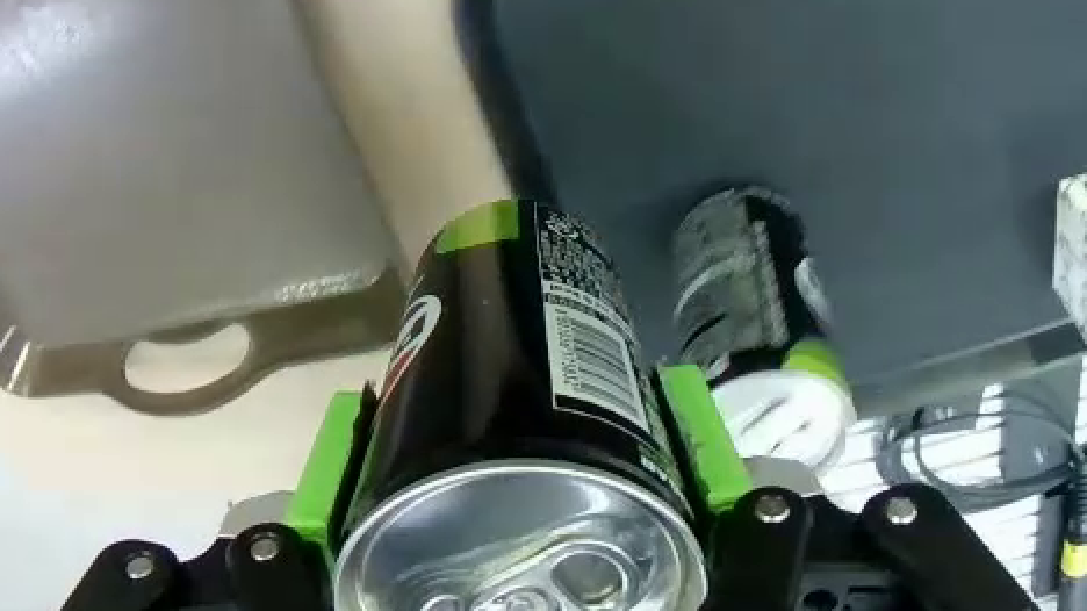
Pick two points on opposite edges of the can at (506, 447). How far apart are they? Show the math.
Actual span ~ 4.4 cm
Opposite edges: (369, 453), (670, 442)
Apparent span = sqrt((670 - 369)**2 + (453 - 442)**2) = 301 px
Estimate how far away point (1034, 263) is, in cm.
31.0
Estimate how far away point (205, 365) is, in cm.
40.1
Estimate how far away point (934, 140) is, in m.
0.29
